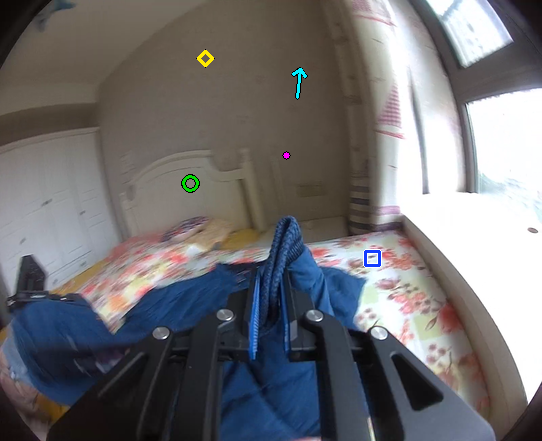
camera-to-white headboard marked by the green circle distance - 153.3 centimeters
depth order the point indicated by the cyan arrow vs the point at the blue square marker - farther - the point indicated by the cyan arrow
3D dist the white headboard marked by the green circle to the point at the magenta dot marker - 77.7 centimeters
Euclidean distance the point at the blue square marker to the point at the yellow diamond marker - 176.0 centimeters
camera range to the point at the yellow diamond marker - 121.6 centimeters
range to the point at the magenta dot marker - 130.5 centimeters
